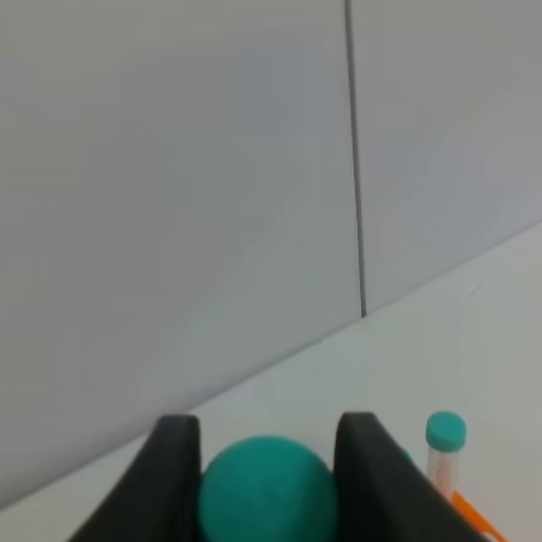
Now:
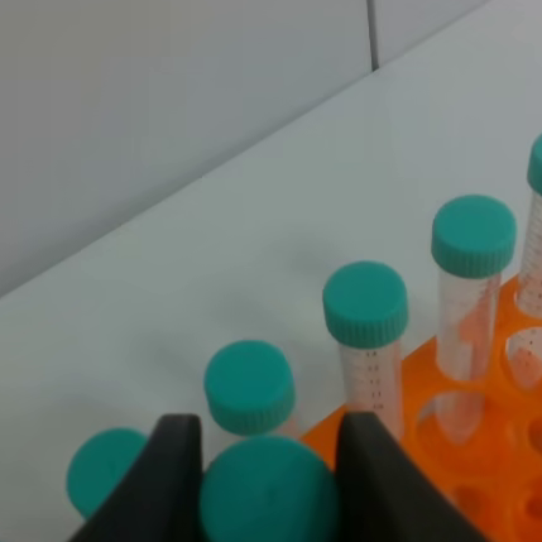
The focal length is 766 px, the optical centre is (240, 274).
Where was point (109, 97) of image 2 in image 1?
[229, 334]
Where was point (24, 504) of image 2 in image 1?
out of view
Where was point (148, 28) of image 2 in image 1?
[260, 292]
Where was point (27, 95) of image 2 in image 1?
[179, 334]
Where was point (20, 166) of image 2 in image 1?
[168, 377]
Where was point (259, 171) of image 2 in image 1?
[327, 388]
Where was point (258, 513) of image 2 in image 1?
moved
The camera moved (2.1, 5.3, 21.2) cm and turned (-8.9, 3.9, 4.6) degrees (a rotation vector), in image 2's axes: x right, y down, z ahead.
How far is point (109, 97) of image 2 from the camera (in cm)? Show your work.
In image 1: (229, 334)
Lens distortion: small
Without the rotation = (229, 334) rotated by (8.9, -3.9, -4.6) degrees = (177, 218)
Disparity in y = 218 - 97 = 121 px
Pixels from centre = 218 - 274 = -56 px
Depth = (focal length * move down - pixels from centre * move ahead) / disparity = (766 * 5.3 - (-56) * 21.2) / 121 = (4059.8 - (-1187.2)) / 121 = 5247 / 121 = 43.4 cm
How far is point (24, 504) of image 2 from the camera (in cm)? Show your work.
In image 1: out of view, so can't triangulate
Depth by eye: about 32.0 cm
